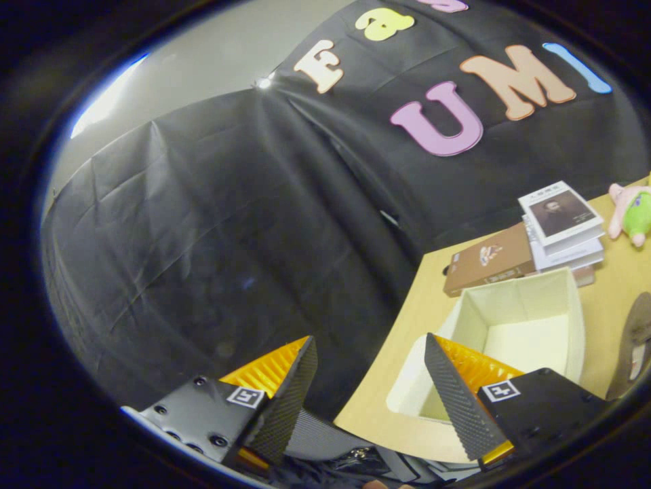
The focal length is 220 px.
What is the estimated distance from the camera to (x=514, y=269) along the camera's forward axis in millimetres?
374

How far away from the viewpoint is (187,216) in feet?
1.971

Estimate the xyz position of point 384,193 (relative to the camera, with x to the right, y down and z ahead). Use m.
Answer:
(0.265, -0.274, 0.974)

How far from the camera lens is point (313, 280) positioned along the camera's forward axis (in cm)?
76.1

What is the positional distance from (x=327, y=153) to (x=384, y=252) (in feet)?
1.883

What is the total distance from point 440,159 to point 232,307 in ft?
3.183

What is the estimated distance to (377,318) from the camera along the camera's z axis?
0.839m

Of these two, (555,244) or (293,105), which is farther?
(293,105)

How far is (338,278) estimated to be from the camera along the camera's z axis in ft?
2.665

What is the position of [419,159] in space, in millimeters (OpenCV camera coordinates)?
(380, -421, 823)

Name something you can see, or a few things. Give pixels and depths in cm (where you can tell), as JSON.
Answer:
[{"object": "black cloth wall", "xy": [203, 224], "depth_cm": 62.4}, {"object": "brown flat box", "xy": [488, 266], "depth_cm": 45.9}, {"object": "storage box", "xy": [546, 299], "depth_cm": 22.4}, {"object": "plush toy", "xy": [641, 207]}, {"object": "table", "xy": [624, 278]}, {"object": "pale wall", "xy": [217, 54]}]

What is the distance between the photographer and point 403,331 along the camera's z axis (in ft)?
1.984

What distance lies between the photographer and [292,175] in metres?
0.845

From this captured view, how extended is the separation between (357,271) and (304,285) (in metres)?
0.231

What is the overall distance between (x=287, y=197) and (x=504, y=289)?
75.0 centimetres

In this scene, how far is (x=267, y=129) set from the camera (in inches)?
33.70

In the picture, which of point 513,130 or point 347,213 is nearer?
point 513,130

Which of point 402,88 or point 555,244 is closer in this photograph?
point 555,244
